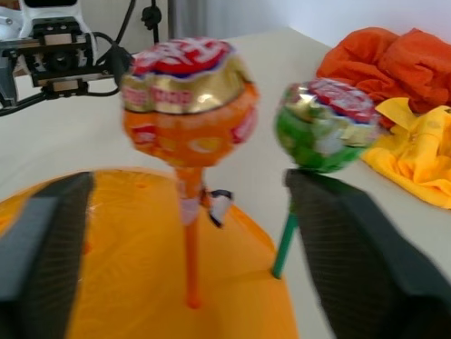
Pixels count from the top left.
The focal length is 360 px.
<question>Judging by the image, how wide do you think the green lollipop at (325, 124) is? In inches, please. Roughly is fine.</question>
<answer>Probably around 1 inch.</answer>
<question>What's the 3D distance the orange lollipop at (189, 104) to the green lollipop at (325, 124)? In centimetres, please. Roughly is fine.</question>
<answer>Around 4 centimetres.</answer>
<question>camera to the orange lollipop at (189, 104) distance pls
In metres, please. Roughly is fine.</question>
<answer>It's 0.09 metres away.</answer>
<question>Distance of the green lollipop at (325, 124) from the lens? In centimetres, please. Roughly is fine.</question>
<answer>10 centimetres.</answer>
